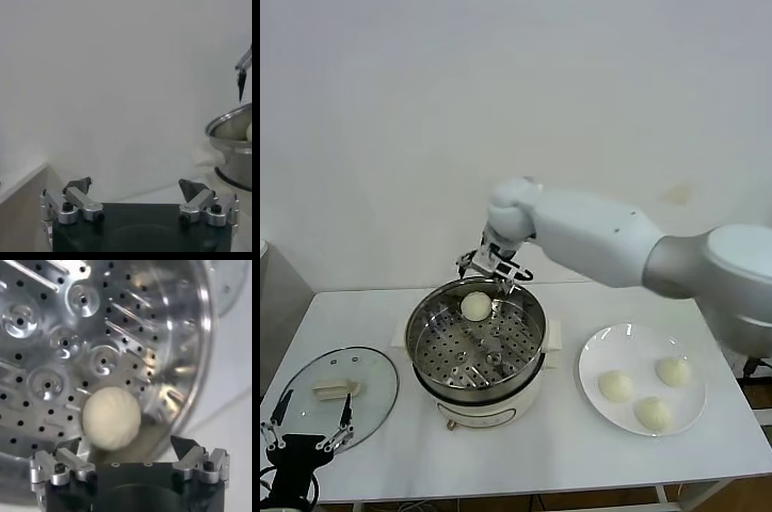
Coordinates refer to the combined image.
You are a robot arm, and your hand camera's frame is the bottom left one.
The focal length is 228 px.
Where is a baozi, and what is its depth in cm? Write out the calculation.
Location: (111, 417)
Edges: (111, 386), (111, 450)
Size in the image = 450 - 386 = 64 px
True size ~ 7.5 cm
Distance = focal length * true size / size in the image = 228 * 7.5 / 64 = 26.7 cm
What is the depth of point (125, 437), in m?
0.26
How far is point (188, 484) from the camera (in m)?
0.14
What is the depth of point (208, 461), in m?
0.16
